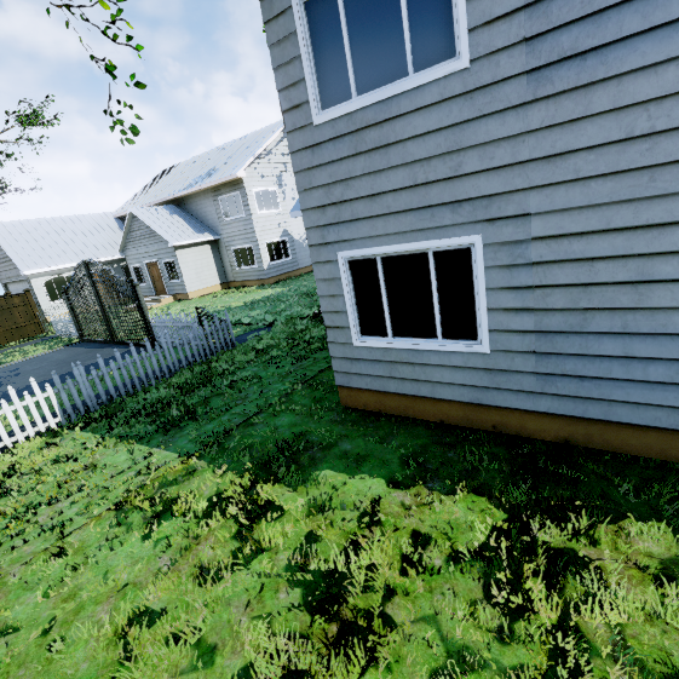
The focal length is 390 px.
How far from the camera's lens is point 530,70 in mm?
3506

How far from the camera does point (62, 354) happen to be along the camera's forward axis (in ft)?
53.7

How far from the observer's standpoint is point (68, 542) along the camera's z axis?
4560mm

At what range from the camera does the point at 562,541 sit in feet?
10.7

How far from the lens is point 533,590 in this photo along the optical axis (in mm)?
2985

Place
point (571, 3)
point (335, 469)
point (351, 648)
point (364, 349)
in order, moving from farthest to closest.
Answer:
point (364, 349)
point (335, 469)
point (571, 3)
point (351, 648)

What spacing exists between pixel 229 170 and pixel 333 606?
23524mm

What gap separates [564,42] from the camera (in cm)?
330

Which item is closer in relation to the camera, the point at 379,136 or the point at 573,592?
the point at 573,592

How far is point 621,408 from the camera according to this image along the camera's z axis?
3.99m

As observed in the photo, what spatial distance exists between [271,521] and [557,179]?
4.55 m

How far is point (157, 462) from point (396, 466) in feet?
12.0

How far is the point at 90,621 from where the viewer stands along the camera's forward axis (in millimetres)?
3350

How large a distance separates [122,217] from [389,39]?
106 ft

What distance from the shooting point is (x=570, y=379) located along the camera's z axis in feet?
13.8

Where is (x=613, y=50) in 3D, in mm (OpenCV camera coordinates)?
(2246, -2373, 3143)

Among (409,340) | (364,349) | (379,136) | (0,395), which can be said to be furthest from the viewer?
(0,395)

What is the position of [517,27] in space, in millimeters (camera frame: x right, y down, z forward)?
(1597, -2797, 3452)

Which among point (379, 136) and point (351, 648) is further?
point (379, 136)

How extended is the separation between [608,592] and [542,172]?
3568mm

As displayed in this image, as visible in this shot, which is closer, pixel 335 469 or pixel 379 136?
pixel 379 136

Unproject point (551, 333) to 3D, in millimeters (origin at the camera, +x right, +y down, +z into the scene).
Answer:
(2299, -65, 4152)

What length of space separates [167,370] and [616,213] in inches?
383
